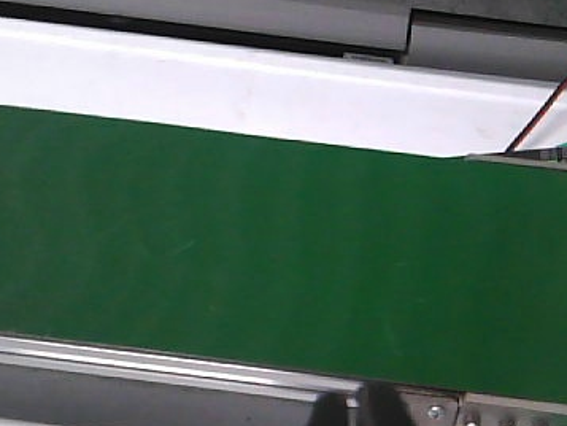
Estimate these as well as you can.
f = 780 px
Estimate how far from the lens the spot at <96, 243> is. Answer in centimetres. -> It's 37.5 cm away.
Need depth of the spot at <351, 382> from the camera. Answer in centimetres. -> Roughly 32.2 cm from the viewpoint.
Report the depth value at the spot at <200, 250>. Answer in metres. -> 0.373 m.
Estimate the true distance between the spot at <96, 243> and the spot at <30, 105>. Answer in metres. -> Roughly 0.224 m.
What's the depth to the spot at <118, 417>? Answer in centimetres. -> Close to 37.5 cm.
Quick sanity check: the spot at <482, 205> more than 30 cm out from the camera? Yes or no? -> Yes
